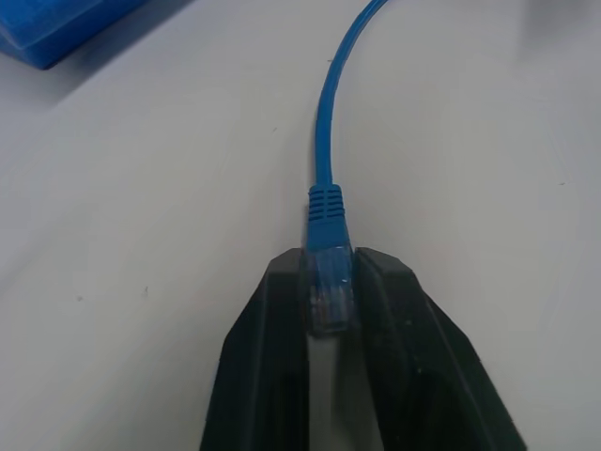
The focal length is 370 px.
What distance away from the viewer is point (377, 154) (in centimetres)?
12.1

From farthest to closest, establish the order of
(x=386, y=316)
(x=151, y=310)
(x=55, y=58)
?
(x=55, y=58) > (x=151, y=310) > (x=386, y=316)

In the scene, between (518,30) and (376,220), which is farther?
(518,30)

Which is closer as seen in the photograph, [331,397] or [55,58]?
[331,397]

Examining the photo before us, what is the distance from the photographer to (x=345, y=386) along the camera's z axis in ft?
0.281

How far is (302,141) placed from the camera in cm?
12.5

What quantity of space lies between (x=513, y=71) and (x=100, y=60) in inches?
6.77

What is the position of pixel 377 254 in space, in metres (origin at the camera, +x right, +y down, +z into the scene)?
(0.018, 0.006, 0.089)

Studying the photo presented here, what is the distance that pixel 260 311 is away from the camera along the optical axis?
0.231ft

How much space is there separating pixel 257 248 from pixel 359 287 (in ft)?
0.113

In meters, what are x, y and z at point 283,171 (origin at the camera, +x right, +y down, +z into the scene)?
(-0.006, -0.018, 0.119)

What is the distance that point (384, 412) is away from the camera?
71 millimetres

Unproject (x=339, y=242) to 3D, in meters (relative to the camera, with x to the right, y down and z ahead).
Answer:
(0.010, 0.004, 0.094)

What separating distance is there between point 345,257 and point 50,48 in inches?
5.69

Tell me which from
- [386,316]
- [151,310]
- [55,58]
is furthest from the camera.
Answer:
[55,58]

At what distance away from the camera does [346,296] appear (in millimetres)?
89

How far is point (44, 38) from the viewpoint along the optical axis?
0.452 ft

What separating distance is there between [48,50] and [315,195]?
0.126 meters

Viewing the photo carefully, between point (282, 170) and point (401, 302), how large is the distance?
6.4 cm

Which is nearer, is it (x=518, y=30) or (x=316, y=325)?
(x=316, y=325)

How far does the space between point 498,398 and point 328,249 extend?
48 mm

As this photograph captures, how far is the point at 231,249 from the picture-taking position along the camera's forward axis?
10.7cm

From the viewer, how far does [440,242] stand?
105 millimetres
